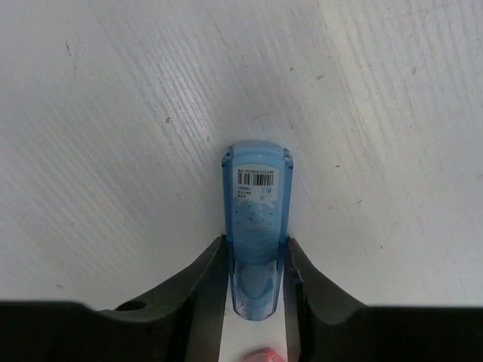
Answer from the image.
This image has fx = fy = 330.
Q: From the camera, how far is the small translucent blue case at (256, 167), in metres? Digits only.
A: 0.119
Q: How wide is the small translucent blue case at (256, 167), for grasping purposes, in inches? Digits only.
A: 1.0
